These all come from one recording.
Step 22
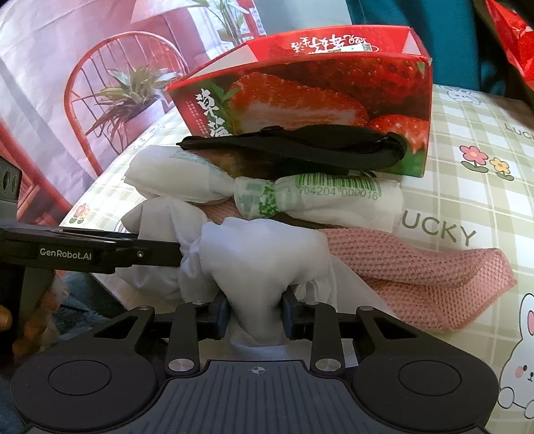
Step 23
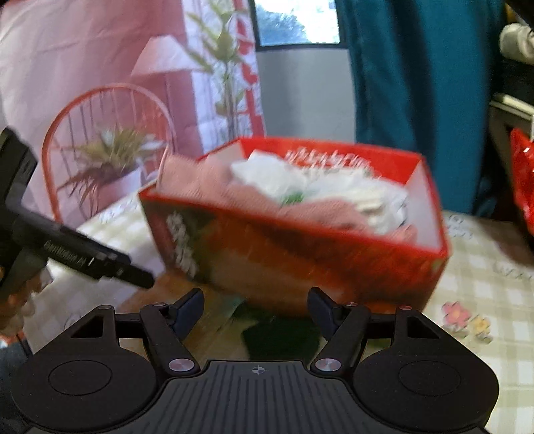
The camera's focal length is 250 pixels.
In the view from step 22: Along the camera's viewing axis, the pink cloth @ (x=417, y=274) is one hundred thirty-two millimetres out.
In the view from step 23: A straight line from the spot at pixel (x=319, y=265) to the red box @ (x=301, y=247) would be twenty millimetres long.
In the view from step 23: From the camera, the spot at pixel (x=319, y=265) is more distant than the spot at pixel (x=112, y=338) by one hundred twenty-three millimetres.
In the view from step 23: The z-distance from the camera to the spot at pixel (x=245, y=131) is nine hundred eighty-two millimetres.
